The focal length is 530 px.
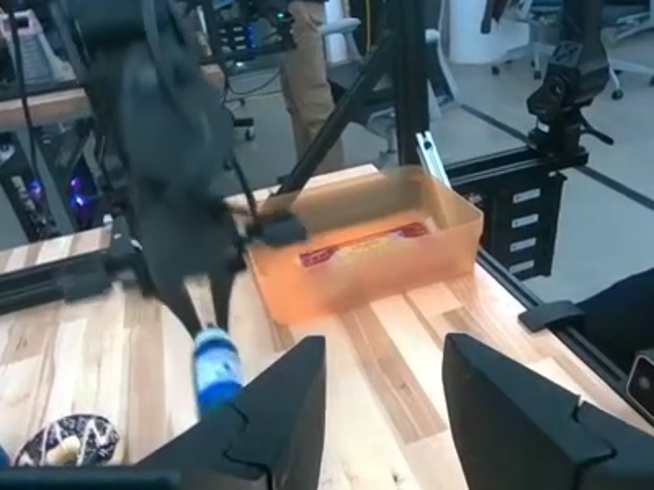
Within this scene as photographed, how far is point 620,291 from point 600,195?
77.10 inches

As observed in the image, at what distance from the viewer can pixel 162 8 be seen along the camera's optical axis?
35.6cm

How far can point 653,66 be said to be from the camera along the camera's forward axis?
390.0cm

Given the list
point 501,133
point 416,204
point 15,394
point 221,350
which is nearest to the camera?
point 221,350

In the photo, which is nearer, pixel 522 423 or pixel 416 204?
pixel 522 423

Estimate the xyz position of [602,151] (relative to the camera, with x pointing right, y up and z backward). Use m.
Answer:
(1.578, 0.537, -2.994)

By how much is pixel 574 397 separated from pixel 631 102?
421.8 cm

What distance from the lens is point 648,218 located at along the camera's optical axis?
7.594ft

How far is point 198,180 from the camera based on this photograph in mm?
324

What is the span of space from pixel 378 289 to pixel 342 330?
6.3cm

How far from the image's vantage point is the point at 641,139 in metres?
3.053

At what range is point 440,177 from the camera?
685mm

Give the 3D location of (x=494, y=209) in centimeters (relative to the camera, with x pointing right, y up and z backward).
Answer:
(25.0, 5.2, -78.6)

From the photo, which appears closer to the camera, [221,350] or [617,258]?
[221,350]

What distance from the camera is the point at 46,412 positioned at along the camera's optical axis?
0.499 metres

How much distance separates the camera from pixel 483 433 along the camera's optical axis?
0.083 m

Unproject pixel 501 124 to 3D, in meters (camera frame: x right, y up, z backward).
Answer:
(1.126, 0.773, -3.413)

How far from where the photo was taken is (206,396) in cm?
34.6

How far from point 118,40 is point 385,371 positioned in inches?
13.37

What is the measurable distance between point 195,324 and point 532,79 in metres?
4.514

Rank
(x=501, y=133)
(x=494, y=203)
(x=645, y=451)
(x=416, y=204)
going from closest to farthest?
(x=645, y=451), (x=416, y=204), (x=494, y=203), (x=501, y=133)

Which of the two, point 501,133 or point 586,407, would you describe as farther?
point 501,133

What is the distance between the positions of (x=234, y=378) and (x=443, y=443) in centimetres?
17.4
